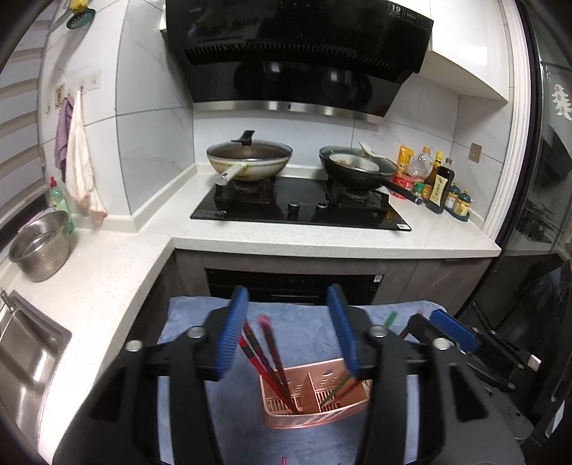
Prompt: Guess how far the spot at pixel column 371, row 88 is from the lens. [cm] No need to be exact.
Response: The depth is 73cm.

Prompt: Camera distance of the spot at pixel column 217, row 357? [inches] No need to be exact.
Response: Maybe 3in.

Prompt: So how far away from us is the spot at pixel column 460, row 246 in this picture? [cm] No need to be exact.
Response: Maybe 65cm.

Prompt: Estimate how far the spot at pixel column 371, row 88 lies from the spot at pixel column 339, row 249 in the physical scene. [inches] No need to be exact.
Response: Looks like 27in.

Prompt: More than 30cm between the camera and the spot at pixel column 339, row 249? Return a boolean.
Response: True

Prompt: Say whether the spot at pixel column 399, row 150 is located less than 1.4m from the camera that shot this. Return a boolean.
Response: True

